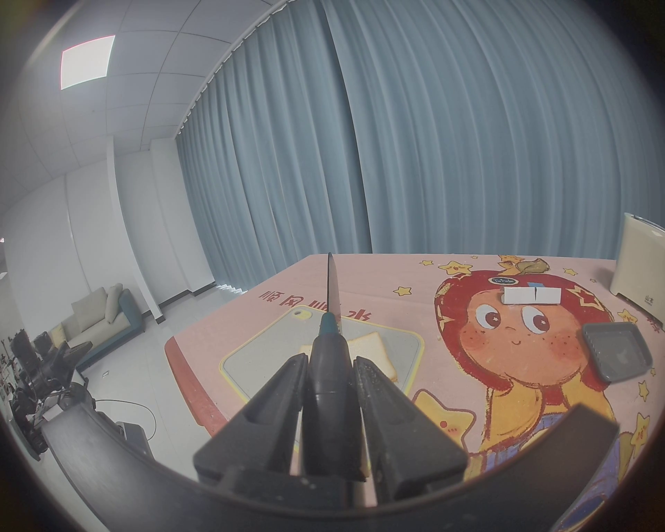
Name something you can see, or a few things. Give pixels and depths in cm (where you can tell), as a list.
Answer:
- bread (367, 346): 22.1 cm
- grey plate (615, 350)
- knife (332, 298)

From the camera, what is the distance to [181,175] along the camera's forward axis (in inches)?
90.23

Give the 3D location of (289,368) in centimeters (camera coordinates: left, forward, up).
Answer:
(2.0, 7.4, -4.6)

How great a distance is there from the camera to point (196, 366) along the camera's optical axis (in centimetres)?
23.3

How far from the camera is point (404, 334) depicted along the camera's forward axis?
238mm

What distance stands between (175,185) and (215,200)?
1.34 meters

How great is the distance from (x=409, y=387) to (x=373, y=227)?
0.95 metres

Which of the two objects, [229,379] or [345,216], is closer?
[229,379]

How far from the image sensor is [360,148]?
0.88 m

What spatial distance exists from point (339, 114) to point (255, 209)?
1133 millimetres

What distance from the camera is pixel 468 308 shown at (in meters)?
0.25

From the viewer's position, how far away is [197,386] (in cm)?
19.5

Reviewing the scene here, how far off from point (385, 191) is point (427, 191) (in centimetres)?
23.6

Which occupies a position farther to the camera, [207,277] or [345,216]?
[207,277]

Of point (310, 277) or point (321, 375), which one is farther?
point (310, 277)

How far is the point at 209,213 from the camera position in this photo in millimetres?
2130

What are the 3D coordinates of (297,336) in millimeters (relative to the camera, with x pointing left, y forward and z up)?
(58, 280, -114)

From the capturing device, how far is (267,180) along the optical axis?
4.540 feet
